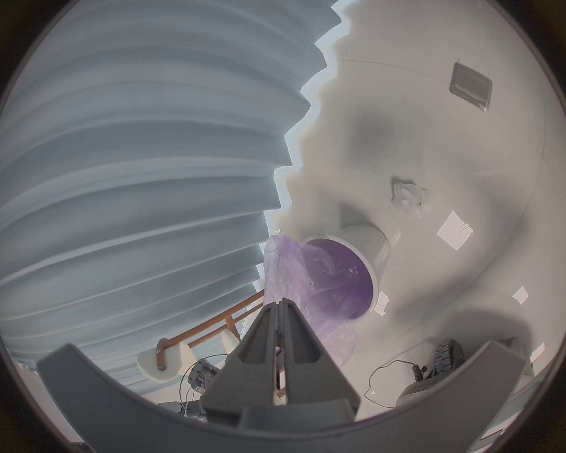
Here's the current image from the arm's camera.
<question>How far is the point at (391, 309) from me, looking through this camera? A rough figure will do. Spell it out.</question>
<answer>seventeen inches</answer>
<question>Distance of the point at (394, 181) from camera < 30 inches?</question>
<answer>yes</answer>
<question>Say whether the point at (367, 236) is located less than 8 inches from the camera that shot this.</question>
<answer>no</answer>
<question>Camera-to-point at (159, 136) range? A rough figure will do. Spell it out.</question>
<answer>eleven inches</answer>
